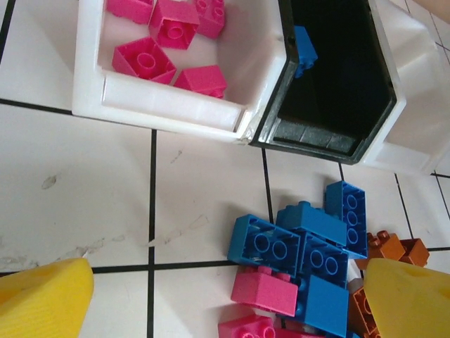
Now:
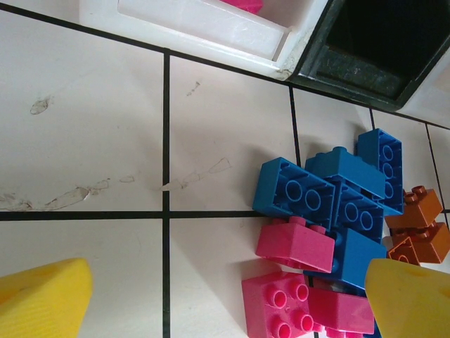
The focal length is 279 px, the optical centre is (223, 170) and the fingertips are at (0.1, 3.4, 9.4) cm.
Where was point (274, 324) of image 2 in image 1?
out of view
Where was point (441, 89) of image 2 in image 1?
[394, 143]
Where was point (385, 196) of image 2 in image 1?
[349, 243]
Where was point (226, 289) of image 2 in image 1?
[203, 332]
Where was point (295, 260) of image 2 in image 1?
[261, 305]
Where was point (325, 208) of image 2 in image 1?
[292, 256]
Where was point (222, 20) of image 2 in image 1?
[188, 104]
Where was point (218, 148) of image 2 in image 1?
[197, 206]
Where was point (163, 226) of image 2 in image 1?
[148, 277]
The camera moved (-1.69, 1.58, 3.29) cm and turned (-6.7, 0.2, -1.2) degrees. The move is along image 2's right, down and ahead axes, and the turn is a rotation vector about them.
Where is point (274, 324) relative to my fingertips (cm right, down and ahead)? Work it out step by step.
Match in image 1: out of view, so can't triangulate
Depth ≈ 14.3 cm
Right of the camera = (x - centre x) · depth / focal length = (274 - 223) · 14.3 / 279 = 2.6 cm
Down from the camera = (y - centre y) · depth / focal length = (324 - 170) · 14.3 / 279 = 7.9 cm
Offset = (right, down, depth) - fingertips = (2.6, 7.9, 14.3) - (0.1, 3.4, 9.4) = (2.5, 4.5, 4.9) cm
If I closed now, would that point be between the fingertips? no
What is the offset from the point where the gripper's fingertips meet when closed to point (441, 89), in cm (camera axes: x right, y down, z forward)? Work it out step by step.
Match in image 1: (394, 143)
Lens distortion: small
With the camera's turn undone = (394, 143) rotated by (6.7, -0.2, 1.2) degrees = (397, 113)
Disparity in x = 397 - 441 = -44 px
Pixels from centre = 397 - 223 = 174 px
Depth = (focal length · move right - pixels from centre · move ahead) / disparity = (279 · (-1.69) - 174 · 3.29) / (-44) = (-471.51 - 572.46) / (-44) = -1043.97 / (-44) = 23.7 cm
Right of the camera ≈ 18.7 cm
Down from the camera ≈ -7.0 cm
Offset = (right, down, depth) - fingertips = (18.7, -7.0, 23.7) - (0.1, 3.4, 9.4) = (18.6, -10.4, 14.3) cm
If I closed now, would that point be between the fingertips? no
